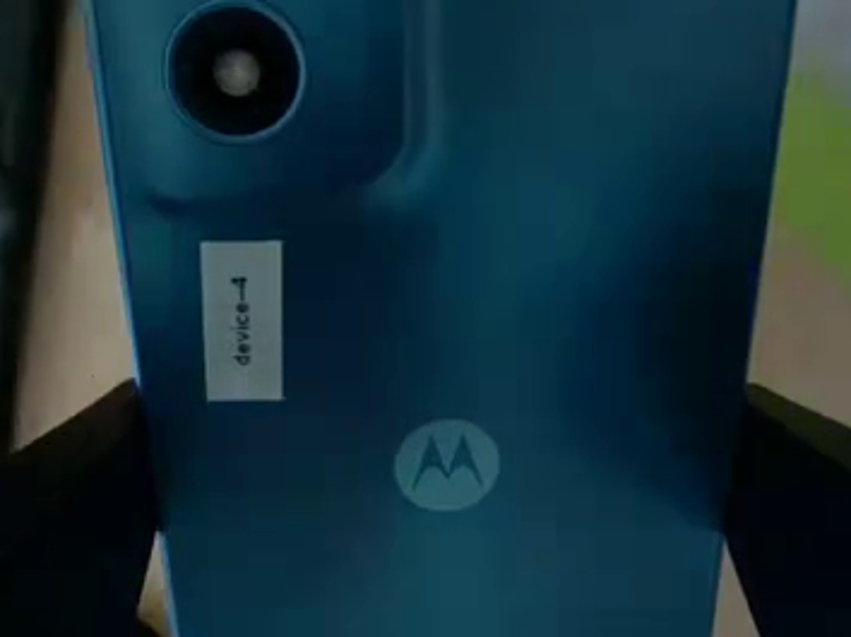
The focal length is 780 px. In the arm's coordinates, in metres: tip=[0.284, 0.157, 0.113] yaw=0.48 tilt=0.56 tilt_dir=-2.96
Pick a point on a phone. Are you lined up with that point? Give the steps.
Phone: at (445, 272)
Spot straight below the gripper: (402, 414)
Error right in the picture ≈ 0.012 m
Error up in the picture ≈ 0.024 m
Picture right, in the arm's axes = (cos(yaw), sin(yaw)) = (cos(0.48), sin(0.48)) = (0.887, 0.462)
Picture up, in the arm's axes = (-sin(yaw), cos(yaw)) = (-0.462, 0.887)
Move = error right × picture right + error up × picture up = 0.012 × (0.887, 0.462) + 0.024 × (-0.462, 0.887) = (0.000, 0.027) m
Target = tip + move = (0.284, 0.157) + (0.000, 0.027) = (0.284, 0.184) m
Distance to move = √(0.000² + 0.027²) = 0.027 m
Lined up (within 0.02 m)? 0.027 ≥ 0.02, so no
